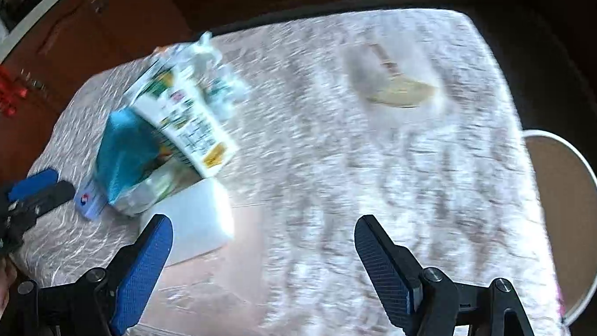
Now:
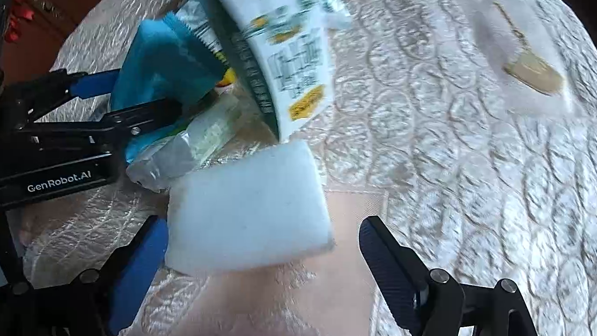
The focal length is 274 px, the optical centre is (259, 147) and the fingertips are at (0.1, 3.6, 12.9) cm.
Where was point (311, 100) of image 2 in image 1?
[217, 153]
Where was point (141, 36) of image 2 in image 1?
[111, 125]
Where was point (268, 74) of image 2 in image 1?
[180, 145]
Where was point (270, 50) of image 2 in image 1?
[176, 133]
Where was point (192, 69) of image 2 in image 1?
[144, 146]
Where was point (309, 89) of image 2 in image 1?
[213, 147]
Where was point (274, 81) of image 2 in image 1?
[185, 148]
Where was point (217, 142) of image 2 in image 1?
[168, 183]
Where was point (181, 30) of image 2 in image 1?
[136, 120]
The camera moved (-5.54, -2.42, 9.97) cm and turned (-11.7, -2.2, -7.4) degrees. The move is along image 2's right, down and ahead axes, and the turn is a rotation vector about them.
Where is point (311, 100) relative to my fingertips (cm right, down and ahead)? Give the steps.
Match in image 1: (217, 153)
Lens distortion: small
Corrected for the turn = (217, 153) rotated by (11.7, 2.2, 7.4) degrees = (230, 92)
Shift in x = 230 - 311 = -81 px
Pixels from centre = 230 - 259 = -29 px
Depth = (focal length · move right - pixels from centre · move ahead) / shift = (274 · (-5.54) - (-29) · 9.97) / (-81) = (-1517.96 - (-289.13)) / (-81) = -1228.83 / (-81) = 15.2 cm
Right of the camera = (x - centre x) · depth / focal length = (311 - 259) · 15.2 / 274 = 2.9 cm
Down from the camera = (y - centre y) · depth / focal length = (100 - 147) · 15.2 / 274 = -2.6 cm
From the fingertips = (right, down, depth) - fingertips = (2.9, -2.6, 15.2) - (0.1, 3.6, 12.9) = (2.8, -6.2, 2.3) cm
If I closed now, would that point be between the fingertips? no
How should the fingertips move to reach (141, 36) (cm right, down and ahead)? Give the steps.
Match in image 1: (111, 125)
Lens distortion: too large to triangulate
Depth by eye ≈ 15.3 cm
Right of the camera ≈ -7.5 cm
Down from the camera ≈ -7.1 cm
From the fingertips = (right, down, depth) - fingertips = (-7.5, -7.1, 15.3) - (0.1, 3.6, 12.9) = (-7.6, -10.7, 2.4) cm
If I closed now, would that point be between the fingertips? no
